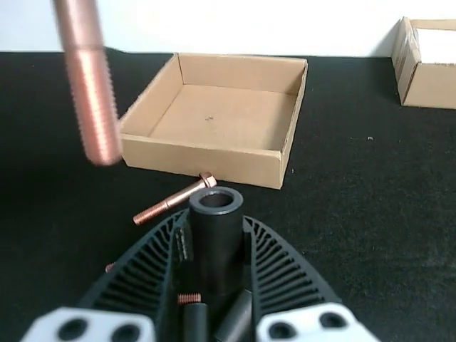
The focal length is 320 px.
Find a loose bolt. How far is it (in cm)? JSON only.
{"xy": [172, 201], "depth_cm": 27.8}
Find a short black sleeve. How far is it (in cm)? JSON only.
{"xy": [215, 249], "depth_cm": 11.7}
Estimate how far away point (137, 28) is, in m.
0.460
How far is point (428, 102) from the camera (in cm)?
34.3
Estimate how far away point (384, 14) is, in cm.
39.6
